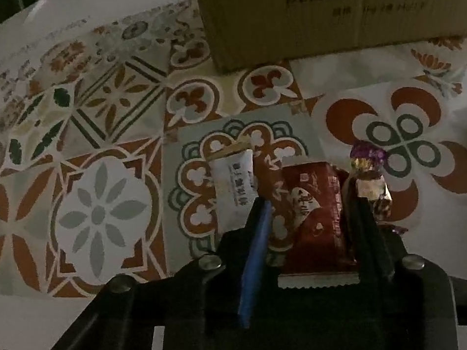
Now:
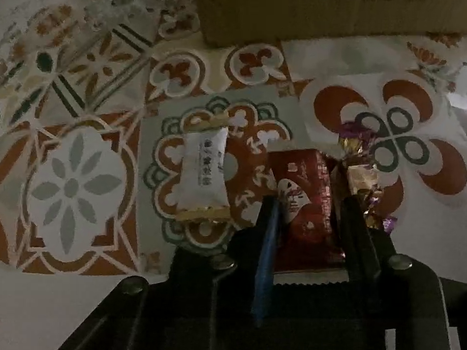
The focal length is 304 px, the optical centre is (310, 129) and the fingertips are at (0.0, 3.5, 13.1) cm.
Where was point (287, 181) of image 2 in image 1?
[298, 189]
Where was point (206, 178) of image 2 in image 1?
[242, 198]
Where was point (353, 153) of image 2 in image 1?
[363, 171]
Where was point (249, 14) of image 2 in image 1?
[256, 38]
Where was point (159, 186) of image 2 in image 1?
[184, 207]
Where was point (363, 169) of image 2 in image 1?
[371, 182]
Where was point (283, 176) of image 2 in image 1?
[295, 185]
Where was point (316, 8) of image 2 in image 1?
[319, 26]
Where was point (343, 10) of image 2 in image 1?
[345, 25]
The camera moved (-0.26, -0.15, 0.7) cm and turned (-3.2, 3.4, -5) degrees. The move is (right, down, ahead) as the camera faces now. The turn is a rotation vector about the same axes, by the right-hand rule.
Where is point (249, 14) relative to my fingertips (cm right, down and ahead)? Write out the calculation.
Match in image 1: (256, 38)
Lens distortion: small
Corrected for the turn = (256, 38) rotated by (3.2, -3.4, 5) degrees = (245, 13)
Disparity in x = 245 - 249 = -4 px, too small to triangulate
Depth by eye: about 17.4 cm
Right of the camera: about -3.7 cm
Down from the camera: about -7.1 cm
Offset = (right, down, depth) - fingertips = (-3.7, -7.1, 17.4) - (0.0, 3.5, 13.1) = (-3.7, -10.6, 4.3) cm
If I closed now, would that point be between the fingertips? no
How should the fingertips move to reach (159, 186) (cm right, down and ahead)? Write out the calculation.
Match in image 1: (184, 207)
Lens distortion: too large to triangulate
Depth by eye: about 13.3 cm
Right of the camera: about -7.3 cm
Down from the camera: about 2.8 cm
Offset = (right, down, depth) - fingertips = (-7.3, 2.8, 13.3) - (0.0, 3.5, 13.1) = (-7.3, -0.7, 0.2) cm
If I closed now, would that point be between the fingertips? no
